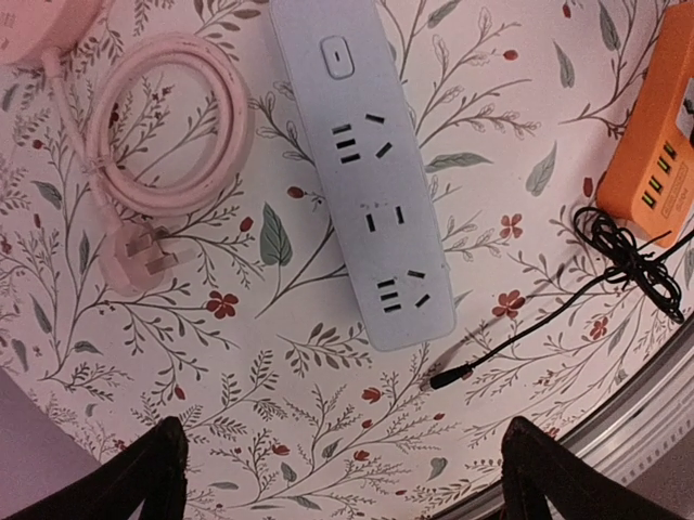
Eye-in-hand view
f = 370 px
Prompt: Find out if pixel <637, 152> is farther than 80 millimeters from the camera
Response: yes

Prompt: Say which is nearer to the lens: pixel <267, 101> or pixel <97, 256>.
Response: pixel <267, 101>

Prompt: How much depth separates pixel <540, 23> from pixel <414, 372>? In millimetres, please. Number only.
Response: 60

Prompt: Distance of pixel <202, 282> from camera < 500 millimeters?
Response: yes

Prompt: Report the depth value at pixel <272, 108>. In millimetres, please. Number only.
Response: 169

